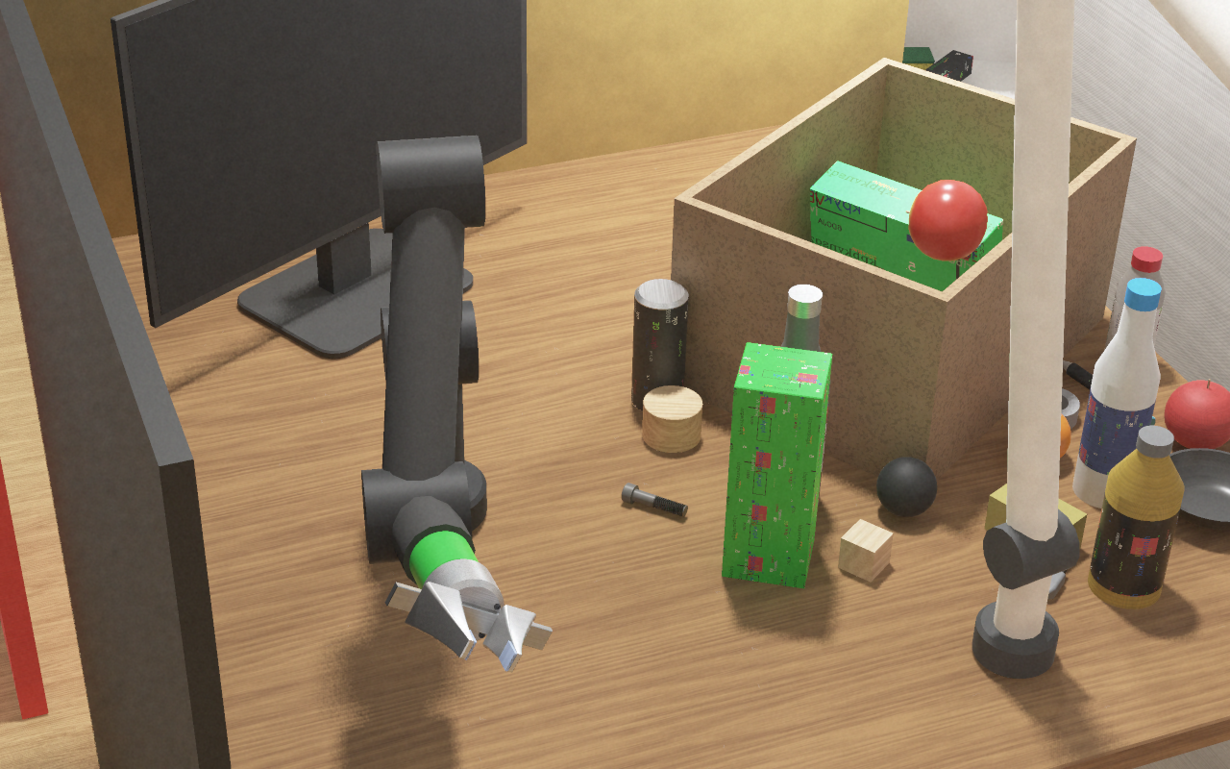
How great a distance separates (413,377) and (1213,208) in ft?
3.826

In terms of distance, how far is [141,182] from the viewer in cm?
192.2

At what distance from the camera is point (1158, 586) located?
1.819 metres

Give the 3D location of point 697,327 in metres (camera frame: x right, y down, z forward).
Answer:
(0.082, -0.057, 2.031)

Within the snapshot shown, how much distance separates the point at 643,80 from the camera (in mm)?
2464

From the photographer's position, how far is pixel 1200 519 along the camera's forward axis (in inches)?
74.24

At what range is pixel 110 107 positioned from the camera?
2226mm

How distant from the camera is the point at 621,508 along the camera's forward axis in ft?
6.318

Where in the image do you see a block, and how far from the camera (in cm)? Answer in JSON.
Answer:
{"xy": [865, 550], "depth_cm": 183.1}

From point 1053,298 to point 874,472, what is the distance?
1.407 feet

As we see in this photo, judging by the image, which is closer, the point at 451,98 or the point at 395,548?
the point at 395,548

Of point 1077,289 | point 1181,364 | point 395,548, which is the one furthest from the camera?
point 1181,364

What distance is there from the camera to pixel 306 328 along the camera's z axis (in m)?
2.152

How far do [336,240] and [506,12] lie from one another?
0.313 meters

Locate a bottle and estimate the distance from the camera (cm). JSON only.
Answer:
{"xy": [1119, 393], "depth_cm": 186.7}

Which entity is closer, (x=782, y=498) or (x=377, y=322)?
(x=782, y=498)

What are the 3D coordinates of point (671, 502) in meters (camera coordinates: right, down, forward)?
(0.053, 0.111, 1.914)

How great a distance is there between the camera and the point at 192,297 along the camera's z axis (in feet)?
6.667

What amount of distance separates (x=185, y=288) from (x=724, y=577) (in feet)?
2.016
